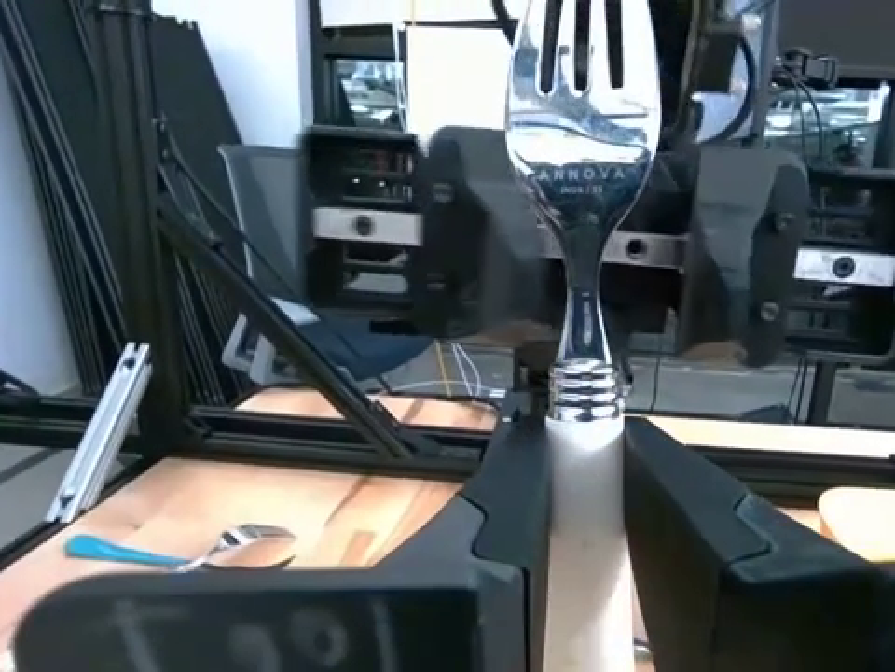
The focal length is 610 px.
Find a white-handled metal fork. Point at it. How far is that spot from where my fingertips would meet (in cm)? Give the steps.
Where the fingertips would meet: at (590, 441), depth ≈ 10.9 cm
White-handled metal fork: at (582, 114), depth ≈ 10.0 cm
Forward = object depth − fingertip depth = 10.0 − 10.9 = -0.9 cm
Right of the fingertips ≈ -0.2 cm
Down from the fingertips ≈ -5.5 cm
Straight-line distance = √(forward² + right² + down²) = √((-0.9)² + (-0.2)² + (-5.5)²) = 5.6 cm
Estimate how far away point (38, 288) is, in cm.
251.4
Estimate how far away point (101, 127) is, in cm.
47.1
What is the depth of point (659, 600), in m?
0.079
